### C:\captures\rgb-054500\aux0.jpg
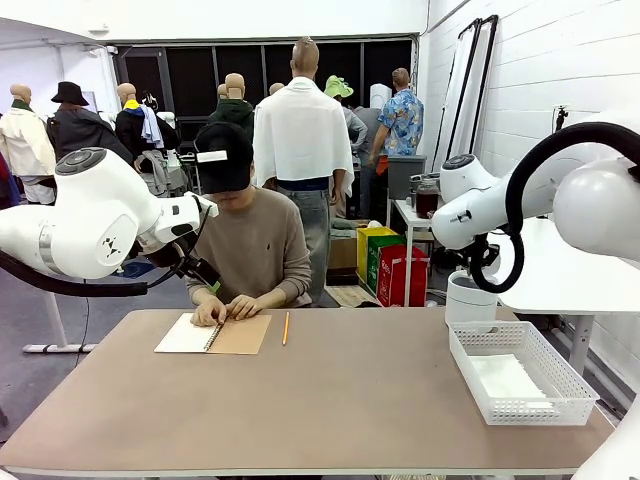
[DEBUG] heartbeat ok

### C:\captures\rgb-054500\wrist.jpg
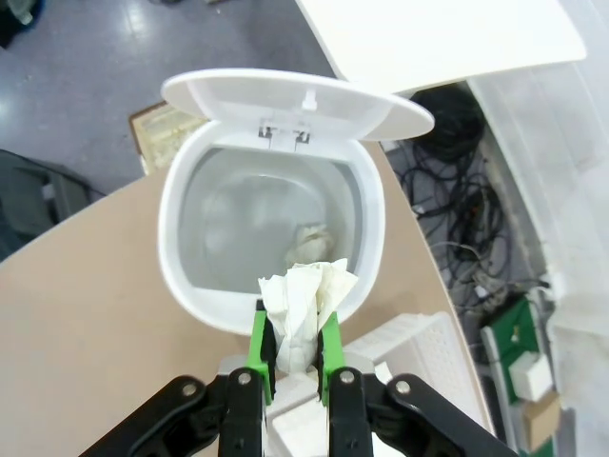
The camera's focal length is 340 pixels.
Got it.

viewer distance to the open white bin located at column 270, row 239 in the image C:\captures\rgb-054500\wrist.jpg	12.7 inches.
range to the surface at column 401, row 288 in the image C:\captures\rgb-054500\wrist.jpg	13.8 inches.
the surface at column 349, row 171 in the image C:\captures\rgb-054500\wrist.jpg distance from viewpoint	9.1 inches.
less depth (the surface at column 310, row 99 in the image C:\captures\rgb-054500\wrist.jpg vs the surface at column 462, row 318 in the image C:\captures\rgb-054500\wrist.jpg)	The surface at column 310, row 99 in the image C:\captures\rgb-054500\wrist.jpg.
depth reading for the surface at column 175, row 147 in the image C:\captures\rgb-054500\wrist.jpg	43.6 inches.
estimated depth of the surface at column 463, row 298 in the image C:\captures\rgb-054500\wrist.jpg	51.0 inches.
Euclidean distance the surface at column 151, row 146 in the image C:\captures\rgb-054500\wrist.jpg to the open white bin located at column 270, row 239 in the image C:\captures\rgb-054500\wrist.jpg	36.8 inches.
